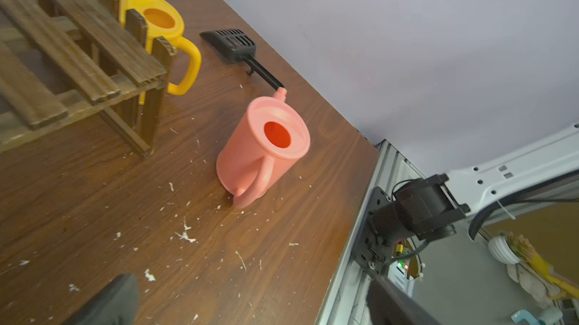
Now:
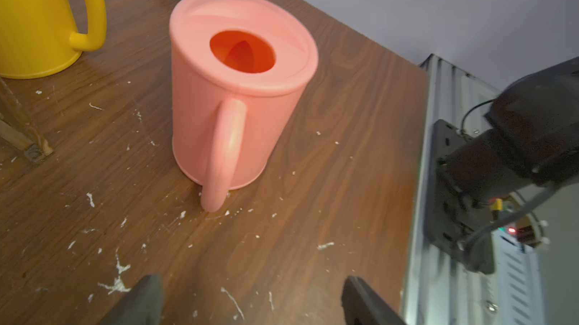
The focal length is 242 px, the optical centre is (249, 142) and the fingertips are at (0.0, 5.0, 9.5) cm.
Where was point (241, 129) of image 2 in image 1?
[271, 172]
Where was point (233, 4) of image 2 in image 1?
[277, 109]
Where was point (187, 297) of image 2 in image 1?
[218, 251]
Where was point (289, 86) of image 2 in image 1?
[294, 157]
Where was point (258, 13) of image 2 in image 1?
[287, 116]
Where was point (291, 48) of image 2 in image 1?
[298, 137]
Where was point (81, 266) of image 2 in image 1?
[167, 221]
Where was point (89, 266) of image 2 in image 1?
[171, 222]
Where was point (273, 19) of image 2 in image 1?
[293, 120]
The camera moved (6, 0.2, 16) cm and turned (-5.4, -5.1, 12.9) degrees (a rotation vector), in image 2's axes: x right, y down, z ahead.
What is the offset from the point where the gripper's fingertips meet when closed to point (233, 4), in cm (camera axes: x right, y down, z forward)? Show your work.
Match in image 1: (277, 109)
Lens distortion: small, but non-square pixels can throw off triangulation
Estimated depth ≈ 16.8 cm
Right of the camera ≈ -1.1 cm
Down from the camera ≈ -9.0 cm
From the fingertips = (right, down, depth) − fingertips = (-1.1, -9.0, 16.8) − (0.0, 5.0, 9.5) = (-1.1, -14.0, 7.3) cm
If I closed now, would that point be between the fingertips? no
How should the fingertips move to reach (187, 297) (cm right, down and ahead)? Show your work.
Match in image 1: (218, 251)
Lens distortion: small
Corrected for the turn = (218, 251) rotated by (5.4, 5.1, -12.9) degrees = (262, 226)
Parallax in x = 262 − 187 = 75 px
Pixels from centre = 262 − 249 = 13 px
Depth = (focal length × move right − pixels from centre × move ahead) / parallax = (242 × 6 − 13 × 16) / 75 = (1452 − 208) / 75 = 1244 / 75 = 16.6 cm
Right of the camera ≈ -4.2 cm
Down from the camera ≈ 9.9 cm
From the fingertips = (right, down, depth) − fingertips = (-4.2, 9.9, 16.6) − (0.0, 5.0, 9.5) = (-4.2, 4.9, 7.1) cm
If I closed now, would that point be between the fingertips? no
